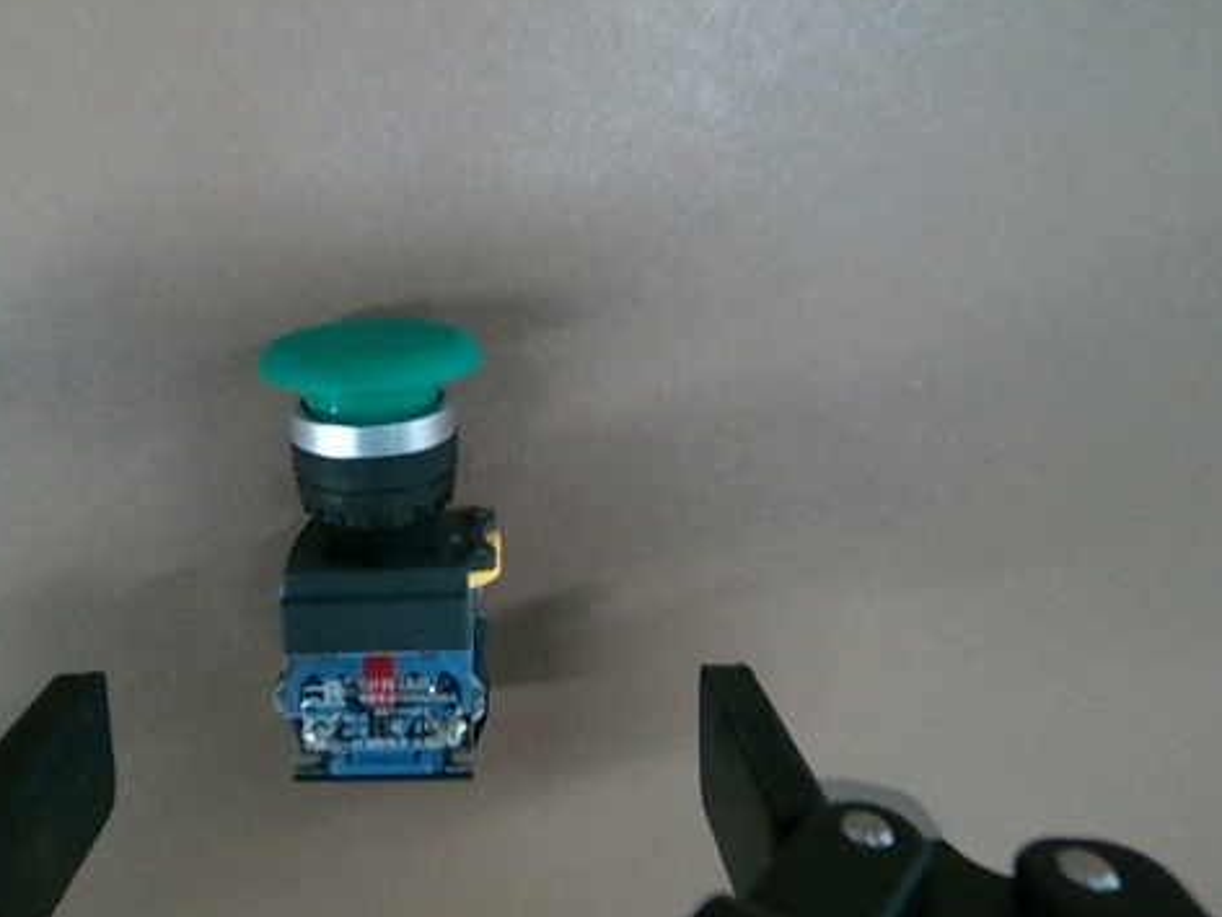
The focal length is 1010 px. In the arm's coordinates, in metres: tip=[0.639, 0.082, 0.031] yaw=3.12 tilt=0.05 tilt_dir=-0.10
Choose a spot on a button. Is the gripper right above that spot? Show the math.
Button: pixel (376, 501)
Spot straight below the gripper: (413, 655)
Gap right in the picture ≈ -0.007 m
Gap up in the picture ≈ 0.027 m
Picture right, in the arm's axes = (cos(yaw), sin(yaw)) = (cos(3.12), sin(3.12)) = (-1.000, 0.022)
Picture up, in the arm's axes = (-sin(yaw), cos(yaw)) = (-0.022, -1.000)
Move = gap right × picture right + gap up × picture up = -0.007 × (-1.000, 0.022) + 0.027 × (-0.022, -1.000) = (0.006, -0.027) m
New position = tip + move = (0.639, 0.082) + (0.006, -0.027) = (0.645, 0.055) m
Length of the move = √(0.006² + (-0.027)²) = 0.028 m
Lined up (within 0.02 m)? 0.028 ≥ 0.02, so no
